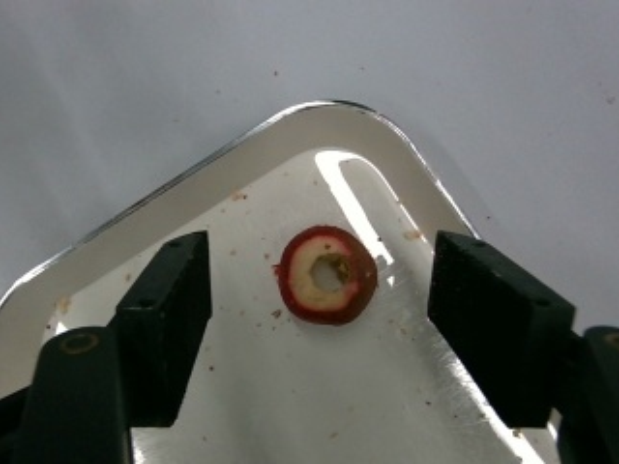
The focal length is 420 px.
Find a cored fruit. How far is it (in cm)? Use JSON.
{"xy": [327, 275], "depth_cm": 12.0}
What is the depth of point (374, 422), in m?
0.126
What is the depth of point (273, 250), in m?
0.137
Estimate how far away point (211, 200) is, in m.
0.140
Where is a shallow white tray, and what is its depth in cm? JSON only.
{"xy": [310, 393], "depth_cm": 13.0}
